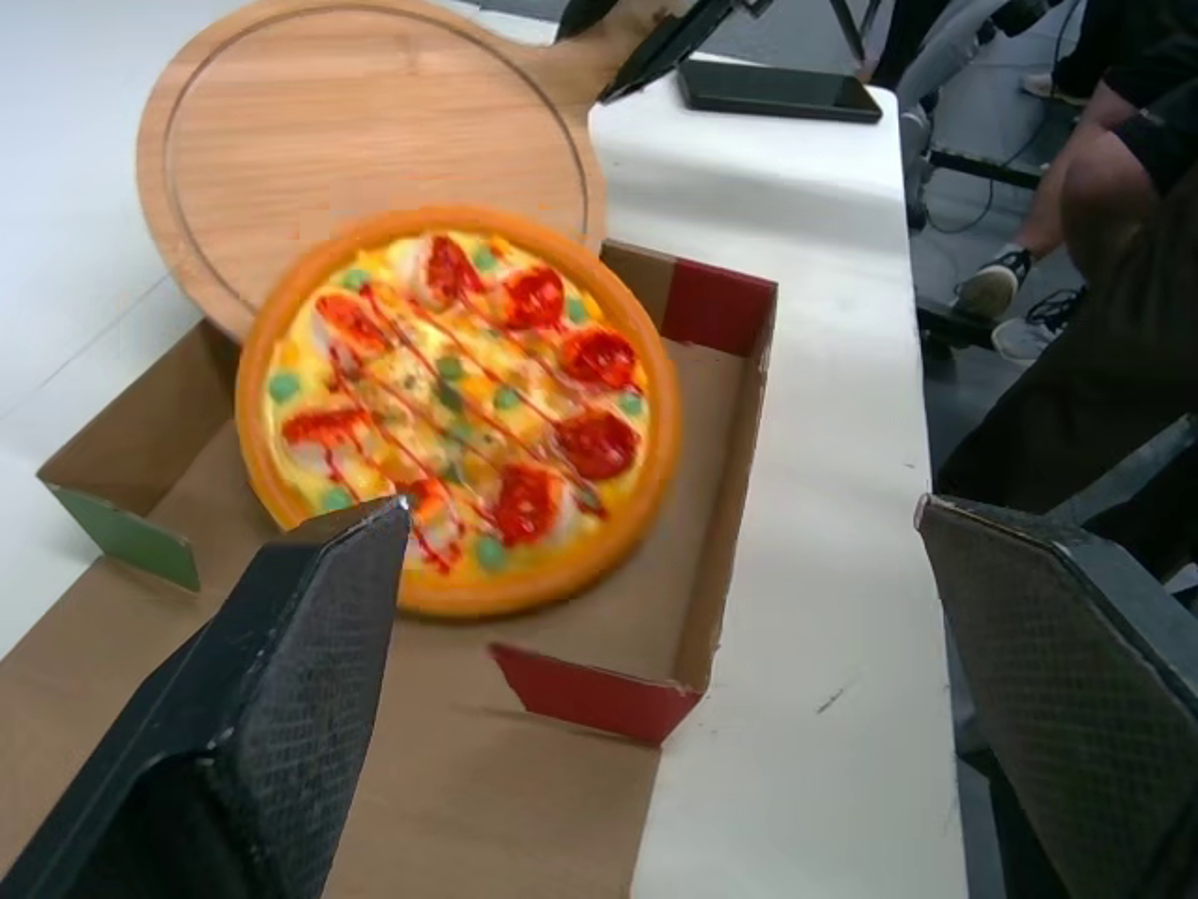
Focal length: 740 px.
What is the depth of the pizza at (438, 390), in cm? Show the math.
Physical size ≈ 14.7 cm
Edges: (316, 282), (603, 537)
Size in pixels = √((603 − 316)² + (537 − 282)²) = 384 px
Distance from the camera = focal length × physical size ÷ size in pixels = 740 × 14.7 ÷ 384 = 28.3 cm
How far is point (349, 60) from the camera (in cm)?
32.7
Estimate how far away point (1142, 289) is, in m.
0.822
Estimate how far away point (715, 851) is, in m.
0.217
